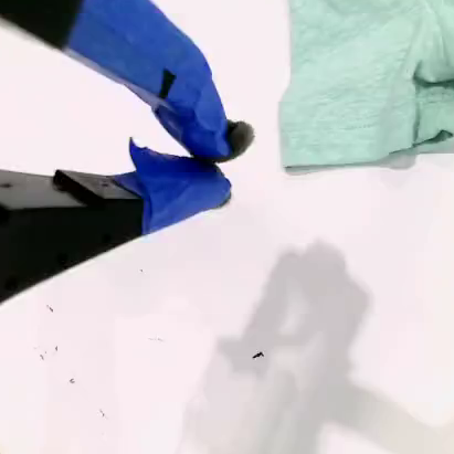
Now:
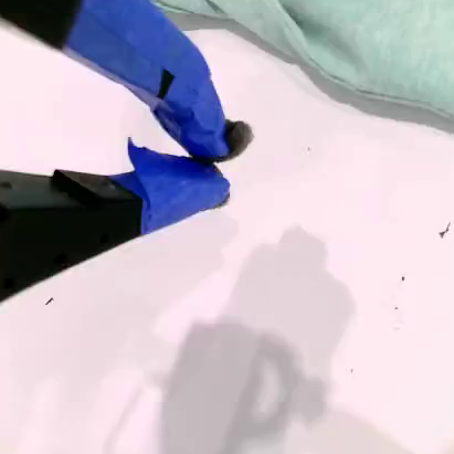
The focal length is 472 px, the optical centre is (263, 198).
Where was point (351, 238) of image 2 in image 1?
out of view
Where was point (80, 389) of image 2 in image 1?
out of view
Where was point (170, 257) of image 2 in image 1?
out of view
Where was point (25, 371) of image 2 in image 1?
[290, 433]
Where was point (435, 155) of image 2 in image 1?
out of view
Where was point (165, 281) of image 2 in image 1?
out of view
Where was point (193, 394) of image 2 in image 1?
out of view
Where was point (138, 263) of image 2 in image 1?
out of view
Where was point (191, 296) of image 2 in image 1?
out of view
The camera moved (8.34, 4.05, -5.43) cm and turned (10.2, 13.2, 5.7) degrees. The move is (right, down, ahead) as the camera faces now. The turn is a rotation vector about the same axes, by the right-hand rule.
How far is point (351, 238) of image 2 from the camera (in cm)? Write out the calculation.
In image 1: out of view, so can't triangulate
Depth by eye ≈ 16.7 cm
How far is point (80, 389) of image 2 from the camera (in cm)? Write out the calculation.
In image 1: out of view, so can't triangulate
Depth by eye ≈ 19.3 cm
